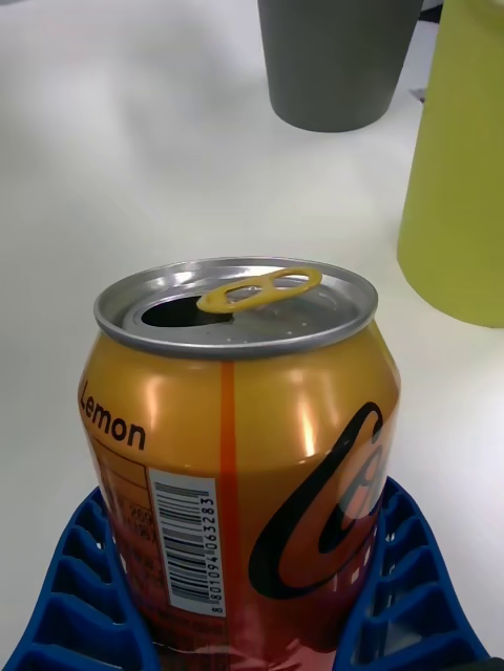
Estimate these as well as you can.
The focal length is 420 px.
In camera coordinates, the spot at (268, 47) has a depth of 47.5 cm.
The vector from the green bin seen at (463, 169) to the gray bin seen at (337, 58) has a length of 26.1 cm.
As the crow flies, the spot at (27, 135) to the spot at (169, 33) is 32.3 cm.
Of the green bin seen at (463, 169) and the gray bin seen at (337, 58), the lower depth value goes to the green bin.
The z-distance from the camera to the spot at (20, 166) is 53.2 cm.
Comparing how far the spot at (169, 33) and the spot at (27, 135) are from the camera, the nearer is the spot at (27, 135).
